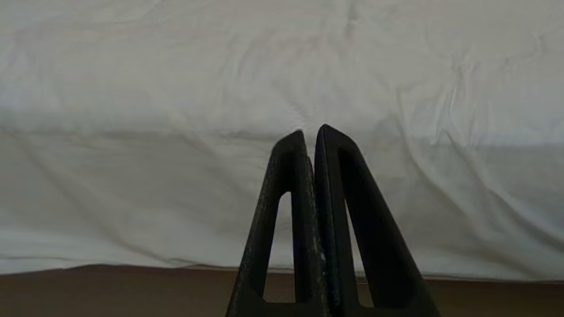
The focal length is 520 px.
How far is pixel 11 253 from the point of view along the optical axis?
2.321ft

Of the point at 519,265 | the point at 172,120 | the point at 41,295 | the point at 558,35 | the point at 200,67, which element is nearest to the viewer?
the point at 172,120

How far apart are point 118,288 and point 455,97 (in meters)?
0.714

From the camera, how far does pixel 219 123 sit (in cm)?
62.0

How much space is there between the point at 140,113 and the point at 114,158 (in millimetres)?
69

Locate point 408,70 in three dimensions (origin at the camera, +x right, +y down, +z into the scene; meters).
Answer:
(0.162, -0.114, 0.686)

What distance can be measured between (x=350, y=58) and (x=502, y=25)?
290mm

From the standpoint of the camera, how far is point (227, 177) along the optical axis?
0.649m

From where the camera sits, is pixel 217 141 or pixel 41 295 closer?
pixel 217 141

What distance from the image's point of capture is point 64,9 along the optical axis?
0.749 metres

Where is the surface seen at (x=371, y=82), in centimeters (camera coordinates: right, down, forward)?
(11.0, -9.5, 66.0)

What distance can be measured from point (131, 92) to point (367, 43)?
1.067 feet

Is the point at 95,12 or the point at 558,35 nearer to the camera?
the point at 95,12

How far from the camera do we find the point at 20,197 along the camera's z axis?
67.3 centimetres

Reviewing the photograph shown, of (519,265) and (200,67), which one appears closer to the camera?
(200,67)

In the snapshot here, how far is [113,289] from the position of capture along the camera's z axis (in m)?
0.994

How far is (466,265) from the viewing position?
2.371 ft

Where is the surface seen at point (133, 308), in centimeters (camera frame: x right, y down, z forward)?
(-29.2, 29.4, 99.5)

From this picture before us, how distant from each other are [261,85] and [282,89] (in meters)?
0.026

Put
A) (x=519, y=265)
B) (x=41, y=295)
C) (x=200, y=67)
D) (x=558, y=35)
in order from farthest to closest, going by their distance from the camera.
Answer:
(x=41, y=295)
(x=558, y=35)
(x=519, y=265)
(x=200, y=67)

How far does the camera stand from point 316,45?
28.01 inches

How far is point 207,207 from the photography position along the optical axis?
0.674 metres

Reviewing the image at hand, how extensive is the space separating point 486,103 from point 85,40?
0.526 meters
